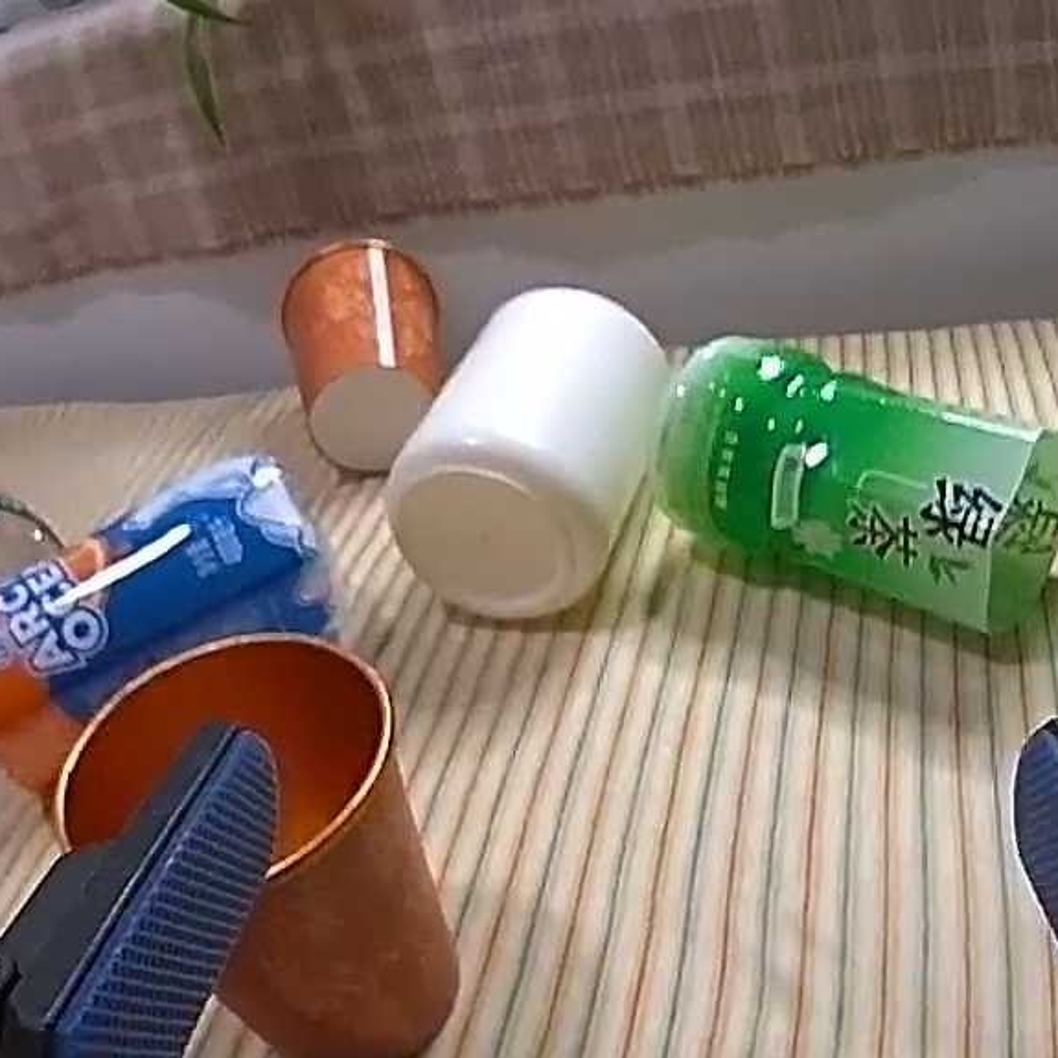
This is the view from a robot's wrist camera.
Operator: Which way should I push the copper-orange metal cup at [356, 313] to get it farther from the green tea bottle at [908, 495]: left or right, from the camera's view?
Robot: left
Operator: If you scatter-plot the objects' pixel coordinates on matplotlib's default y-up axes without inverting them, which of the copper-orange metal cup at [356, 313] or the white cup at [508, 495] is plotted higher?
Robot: the white cup
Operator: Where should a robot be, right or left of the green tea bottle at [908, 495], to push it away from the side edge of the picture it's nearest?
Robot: right
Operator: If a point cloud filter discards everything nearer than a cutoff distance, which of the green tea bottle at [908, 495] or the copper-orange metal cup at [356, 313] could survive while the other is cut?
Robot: the copper-orange metal cup
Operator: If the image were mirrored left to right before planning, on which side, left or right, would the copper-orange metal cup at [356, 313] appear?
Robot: right
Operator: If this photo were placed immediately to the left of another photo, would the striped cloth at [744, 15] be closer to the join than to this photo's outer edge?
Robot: yes
